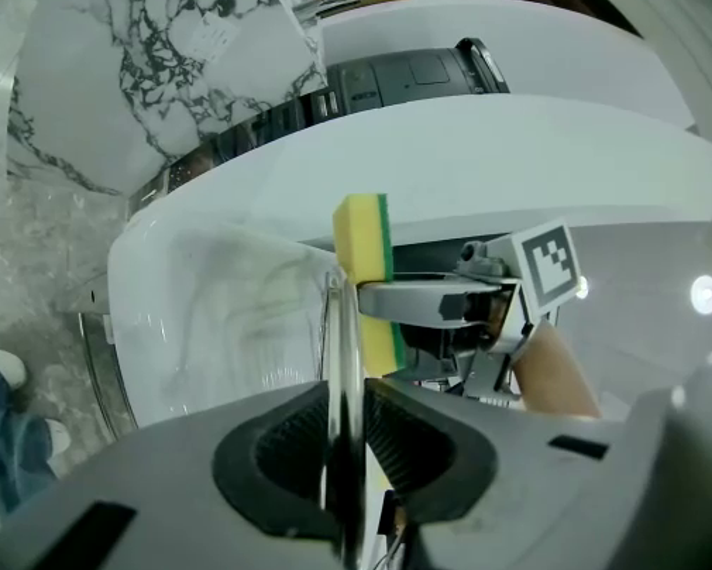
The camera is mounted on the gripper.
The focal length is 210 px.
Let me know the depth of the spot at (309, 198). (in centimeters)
roughly 32.8 centimeters
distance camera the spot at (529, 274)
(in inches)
roughly 5.4 inches
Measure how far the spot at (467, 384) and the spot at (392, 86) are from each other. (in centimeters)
roughly 84.2 centimeters
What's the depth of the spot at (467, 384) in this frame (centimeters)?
roughly 17.4 centimeters
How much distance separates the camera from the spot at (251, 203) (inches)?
roughly 14.0 inches
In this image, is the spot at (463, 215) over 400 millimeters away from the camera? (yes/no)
no
